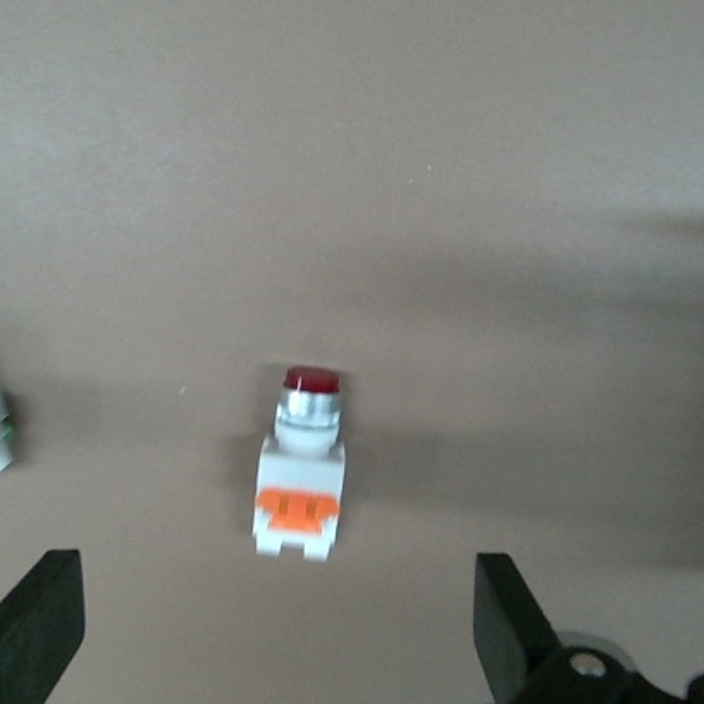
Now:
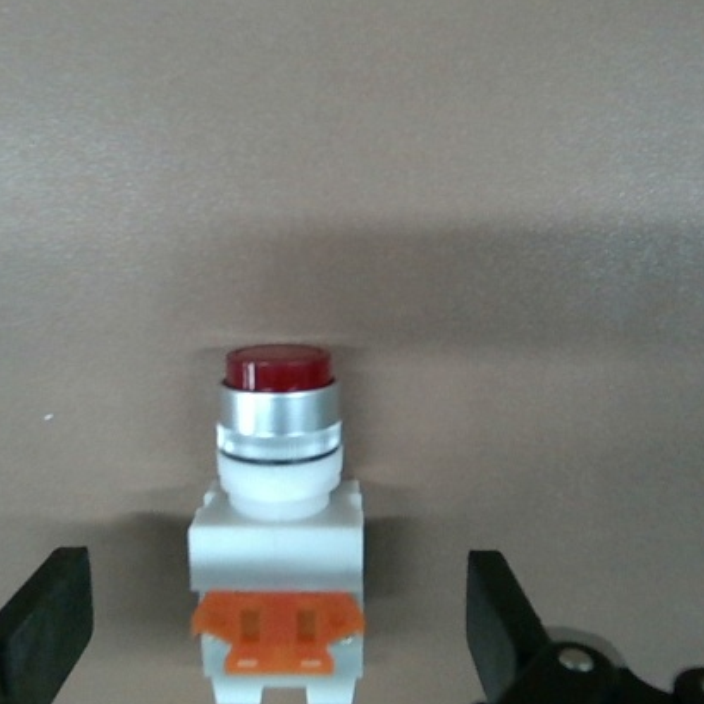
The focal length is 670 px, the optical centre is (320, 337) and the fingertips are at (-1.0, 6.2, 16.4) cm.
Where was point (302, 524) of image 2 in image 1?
[315, 459]
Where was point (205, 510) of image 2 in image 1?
[266, 447]
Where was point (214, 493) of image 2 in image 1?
[269, 440]
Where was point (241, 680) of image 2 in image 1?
[274, 534]
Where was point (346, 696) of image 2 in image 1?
[325, 550]
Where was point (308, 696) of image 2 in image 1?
[305, 549]
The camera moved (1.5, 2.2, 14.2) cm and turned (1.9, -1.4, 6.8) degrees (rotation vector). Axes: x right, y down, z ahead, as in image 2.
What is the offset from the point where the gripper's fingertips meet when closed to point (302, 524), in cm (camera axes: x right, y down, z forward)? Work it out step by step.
In image 1: (315, 459)
Lens distortion: small
Corrected for the turn = (315, 459) rotated by (-1.9, 1.4, -6.8) degrees = (347, 481)
Disparity in x = 347 - 302 = 45 px
Pixels from centre = 347 - 320 = 27 px
Depth = (focal length * move right - pixels from centre * move ahead) / disparity = (670 * 1.5 - 27 * 14.2) / 45 = (1005 - 383.4) / 45 = 621.6 / 45 = 13.8 cm
Right of the camera = (x - centre x) * depth / focal length = (302 - 320) * 13.8 / 670 = -0.4 cm
Down from the camera = (y - centre y) * depth / focal length = (524 - 337) * 13.8 / 670 = 3.9 cm
From the fingertips = (right, down, depth) - fingertips = (-0.4, 3.9, 13.8) - (-1.0, 6.2, 16.4) = (0.6, -2.3, -2.6) cm
Would closing now pinch that exact spot? no
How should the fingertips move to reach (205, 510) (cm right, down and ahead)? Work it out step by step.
In image 1: (266, 447)
Lens distortion: small
Corrected for the turn = (266, 447) rotated by (-1.9, 1.4, -6.8) degrees = (297, 474)
Disparity in x = 297 - 205 = 92 px
Pixels from centre = 297 - 320 = -23 px
Depth = (focal length * move right - pixels from centre * move ahead) / disparity = (670 * 1.5 - (-23) * 14.2) / 92 = (1005 - (-326.6)) / 92 = 1331.6 / 92 = 14.5 cm
Right of the camera = (x - centre x) * depth / focal length = (205 - 320) * 14.5 / 670 = -2.5 cm
Down from the camera = (y - centre y) * depth / focal length = (510 - 337) * 14.5 / 670 = 3.7 cm
From the fingertips = (right, down, depth) - fingertips = (-2.5, 3.7, 14.5) - (-1.0, 6.2, 16.4) = (-1.5, -2.5, -1.9) cm
Would closing now pinch that exact spot? no
